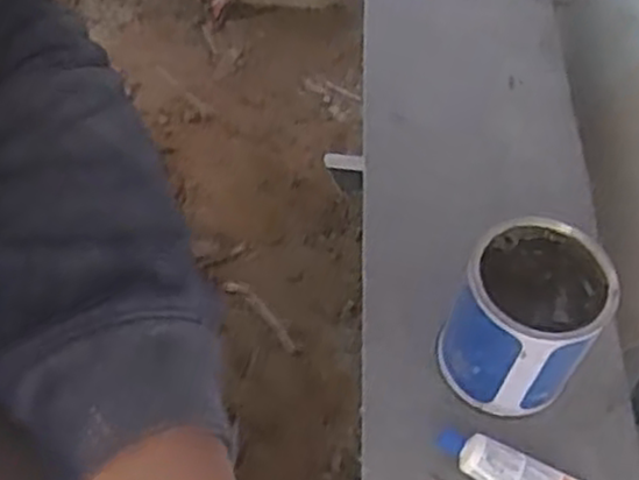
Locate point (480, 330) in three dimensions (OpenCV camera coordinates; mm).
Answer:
(114, 64, 611)

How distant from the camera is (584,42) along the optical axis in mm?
1319

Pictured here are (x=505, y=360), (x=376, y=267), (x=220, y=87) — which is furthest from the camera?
(x=220, y=87)

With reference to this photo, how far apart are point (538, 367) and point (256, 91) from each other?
63.1 cm

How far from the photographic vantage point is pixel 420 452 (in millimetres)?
639

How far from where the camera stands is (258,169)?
3.341 ft

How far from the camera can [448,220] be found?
2.530 ft

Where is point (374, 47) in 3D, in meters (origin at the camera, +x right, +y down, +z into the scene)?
(0.065, -0.230, 1.025)

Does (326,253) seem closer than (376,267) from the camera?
No

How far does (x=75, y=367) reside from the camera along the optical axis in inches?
9.20

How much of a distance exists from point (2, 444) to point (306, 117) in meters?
0.85

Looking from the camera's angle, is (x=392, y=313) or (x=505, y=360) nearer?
(x=505, y=360)

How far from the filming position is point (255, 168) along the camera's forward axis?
1.02m

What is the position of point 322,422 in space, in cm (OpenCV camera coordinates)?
(0.3, 17.3, 80.9)

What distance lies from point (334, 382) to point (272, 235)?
180 mm

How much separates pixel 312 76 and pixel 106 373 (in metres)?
0.93

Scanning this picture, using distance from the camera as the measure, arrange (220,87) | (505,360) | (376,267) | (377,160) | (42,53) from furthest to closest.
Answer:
(220,87), (377,160), (376,267), (505,360), (42,53)

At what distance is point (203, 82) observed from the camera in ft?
3.68

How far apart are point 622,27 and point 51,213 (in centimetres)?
116.9

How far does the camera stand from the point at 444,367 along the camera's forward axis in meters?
0.68

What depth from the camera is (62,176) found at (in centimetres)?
26.3

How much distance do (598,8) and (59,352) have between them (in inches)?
48.24

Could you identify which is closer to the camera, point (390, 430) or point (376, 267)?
point (390, 430)
